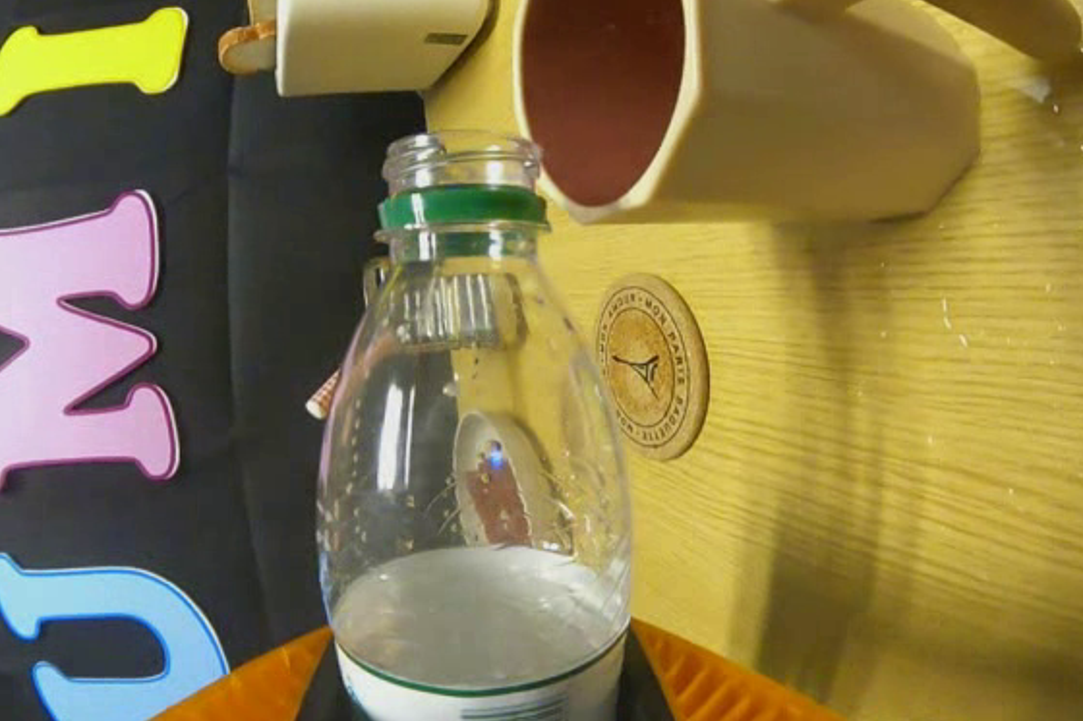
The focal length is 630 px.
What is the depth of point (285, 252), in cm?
66.6
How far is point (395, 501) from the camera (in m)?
0.103
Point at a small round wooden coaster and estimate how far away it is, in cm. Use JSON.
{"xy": [652, 352], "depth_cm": 34.3}
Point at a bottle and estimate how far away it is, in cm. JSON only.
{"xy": [470, 449], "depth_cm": 10.2}
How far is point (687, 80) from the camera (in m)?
0.129
